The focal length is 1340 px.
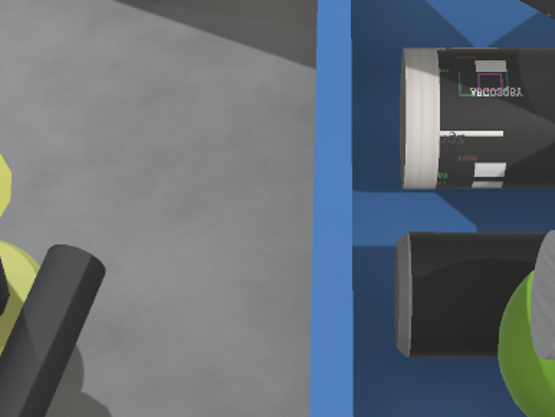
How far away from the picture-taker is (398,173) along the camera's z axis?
65.8 cm

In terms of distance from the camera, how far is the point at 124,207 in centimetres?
65.3

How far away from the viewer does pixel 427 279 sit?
54.6 centimetres

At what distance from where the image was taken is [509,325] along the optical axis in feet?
1.640

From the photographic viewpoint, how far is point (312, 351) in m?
0.377
